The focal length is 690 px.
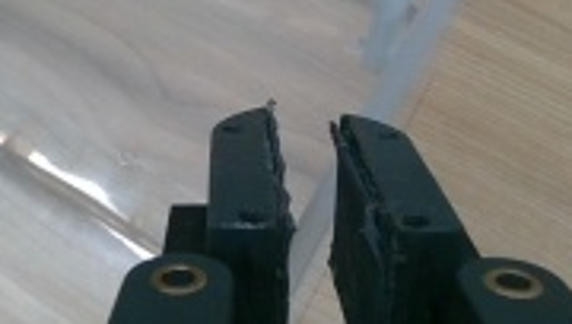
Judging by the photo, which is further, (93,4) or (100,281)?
(93,4)

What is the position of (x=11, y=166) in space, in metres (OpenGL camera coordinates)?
(-0.092, -0.002, -0.227)

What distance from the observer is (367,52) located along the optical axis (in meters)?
0.251

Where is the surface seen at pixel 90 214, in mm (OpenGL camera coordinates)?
(-63, -17, -220)

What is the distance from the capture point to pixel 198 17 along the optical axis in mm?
257

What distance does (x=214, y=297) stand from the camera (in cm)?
7.1

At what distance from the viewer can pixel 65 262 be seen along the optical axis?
8.35 inches

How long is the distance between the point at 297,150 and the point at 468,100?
63mm

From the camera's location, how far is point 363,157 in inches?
3.84

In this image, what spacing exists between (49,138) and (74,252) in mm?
44

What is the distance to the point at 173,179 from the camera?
0.226m

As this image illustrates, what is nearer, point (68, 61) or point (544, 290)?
point (544, 290)

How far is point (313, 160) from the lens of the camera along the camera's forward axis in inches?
9.04

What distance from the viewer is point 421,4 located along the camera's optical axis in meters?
0.262

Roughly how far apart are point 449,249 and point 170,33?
0.635 ft

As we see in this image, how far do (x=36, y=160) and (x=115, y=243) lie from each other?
1.65 inches

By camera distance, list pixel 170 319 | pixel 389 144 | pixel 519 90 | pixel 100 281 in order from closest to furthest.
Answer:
1. pixel 170 319
2. pixel 389 144
3. pixel 100 281
4. pixel 519 90

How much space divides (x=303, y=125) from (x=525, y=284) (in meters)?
0.164

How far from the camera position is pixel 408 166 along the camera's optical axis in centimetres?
9.3

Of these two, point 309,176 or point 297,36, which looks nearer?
point 309,176

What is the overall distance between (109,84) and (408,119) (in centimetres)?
10.5

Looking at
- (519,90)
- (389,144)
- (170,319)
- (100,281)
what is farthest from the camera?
(519,90)

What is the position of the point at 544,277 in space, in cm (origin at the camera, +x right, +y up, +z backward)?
(2.7, -1.2, -7.5)
